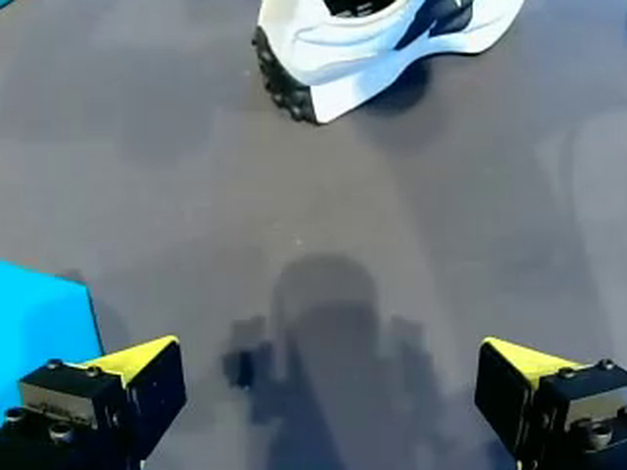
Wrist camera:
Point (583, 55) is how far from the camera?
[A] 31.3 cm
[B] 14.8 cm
A
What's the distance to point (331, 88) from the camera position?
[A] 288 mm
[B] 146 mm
A
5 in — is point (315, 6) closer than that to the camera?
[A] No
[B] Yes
A
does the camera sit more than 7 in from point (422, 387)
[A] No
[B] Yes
B
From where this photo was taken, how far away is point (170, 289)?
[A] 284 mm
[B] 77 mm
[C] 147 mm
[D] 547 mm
A
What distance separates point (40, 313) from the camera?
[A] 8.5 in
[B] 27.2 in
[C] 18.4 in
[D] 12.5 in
A
